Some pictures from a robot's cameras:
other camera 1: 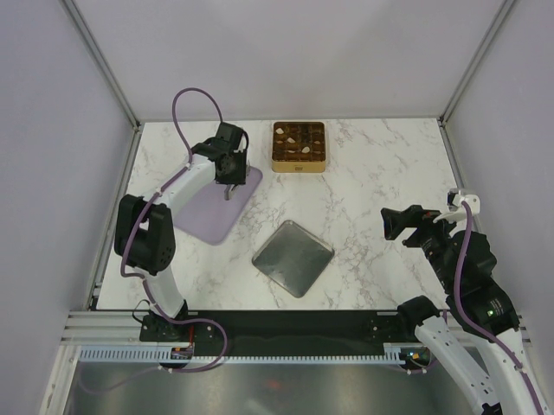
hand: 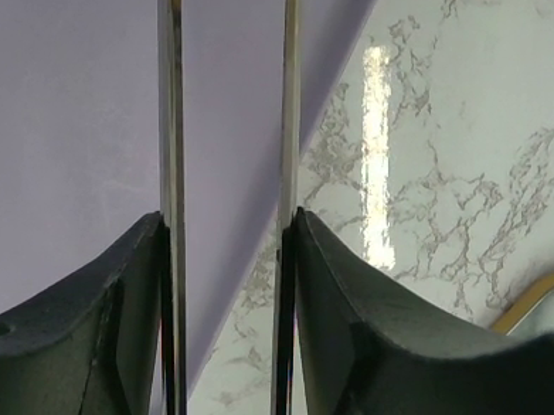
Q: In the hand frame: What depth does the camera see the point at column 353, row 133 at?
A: 243mm
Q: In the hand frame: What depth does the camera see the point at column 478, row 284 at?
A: 280mm
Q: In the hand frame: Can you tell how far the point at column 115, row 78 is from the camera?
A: 219mm
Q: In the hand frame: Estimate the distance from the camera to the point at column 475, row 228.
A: 268mm
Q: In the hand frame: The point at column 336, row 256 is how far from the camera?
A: 112mm
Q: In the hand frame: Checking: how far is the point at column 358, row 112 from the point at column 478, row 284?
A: 107mm
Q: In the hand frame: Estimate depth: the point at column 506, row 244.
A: 272mm
